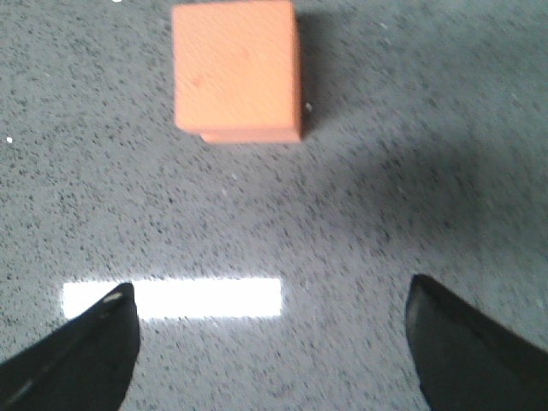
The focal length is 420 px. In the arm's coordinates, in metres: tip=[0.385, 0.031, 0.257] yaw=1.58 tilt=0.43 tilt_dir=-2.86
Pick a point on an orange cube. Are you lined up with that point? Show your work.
Orange cube: pixel (235, 47)
Where the gripper would land: (309, 258)
Error right in the picture ≈ -0.030 m
Error up in the picture ≈ 0.109 m
Picture right, in the arm's axes = (cos(yaw), sin(yaw)) = (cos(1.58), sin(1.58)) = (-0.009, 1.000)
Picture up, in the arm's axes = (-sin(yaw), cos(yaw)) = (-1.000, -0.009)
Move = error right × picture right + error up × picture up = -0.030 × (-0.009, 1.000) + 0.109 × (-1.000, -0.009) = (-0.109, -0.031) m
Goal = tip + move = (0.385, 0.031) + (-0.109, -0.031) = (0.276, 0.000) m
Distance to move = √((-0.109)² + (-0.031)²) = 0.113 m
Lined up (within 0.02 m)? 0.113 ≥ 0.02, so no
